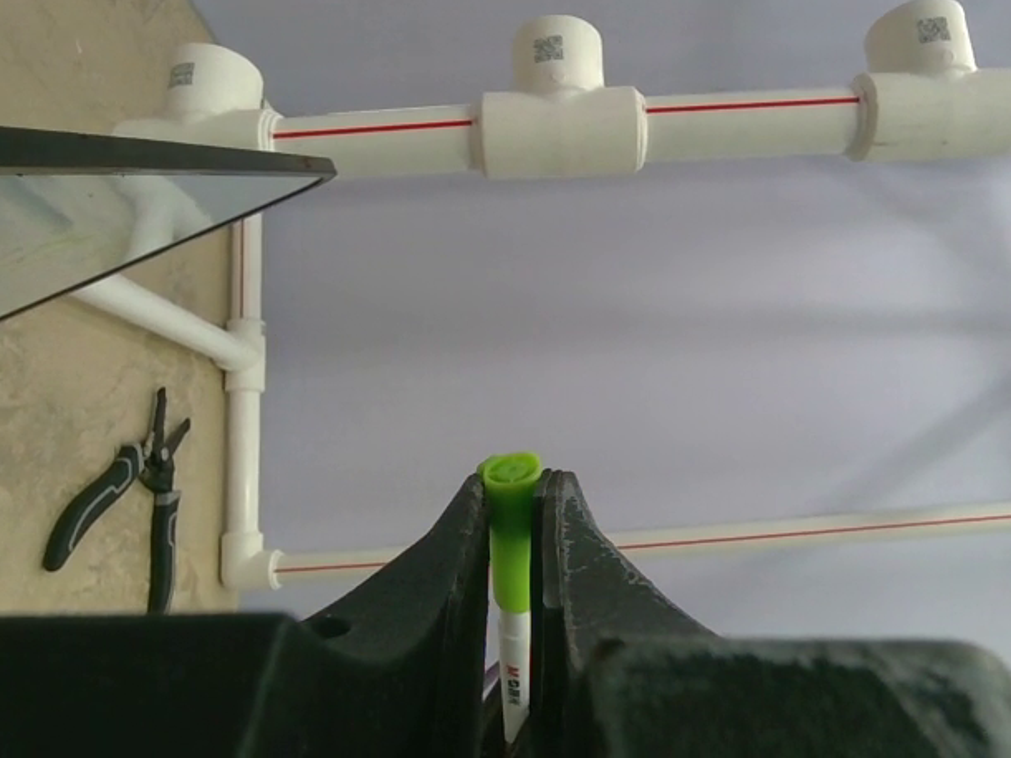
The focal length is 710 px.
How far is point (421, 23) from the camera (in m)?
0.696
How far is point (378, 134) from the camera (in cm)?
27.4
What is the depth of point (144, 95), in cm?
53.1
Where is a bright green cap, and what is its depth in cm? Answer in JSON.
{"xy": [510, 472], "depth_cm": 13.6}
